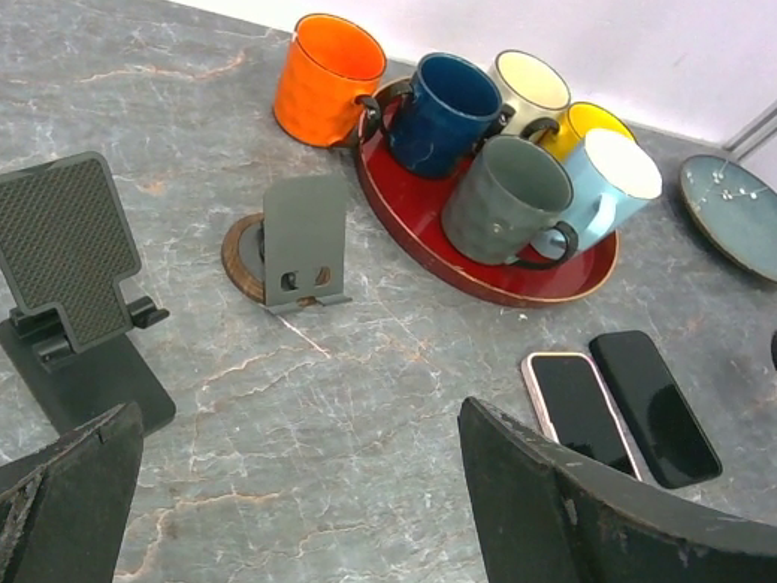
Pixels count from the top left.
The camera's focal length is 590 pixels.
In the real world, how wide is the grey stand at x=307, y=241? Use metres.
Around 0.099 metres.

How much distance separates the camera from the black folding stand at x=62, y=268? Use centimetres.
Around 29.6 centimetres.

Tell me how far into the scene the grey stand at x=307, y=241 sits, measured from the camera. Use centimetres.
Around 43.5 centimetres.

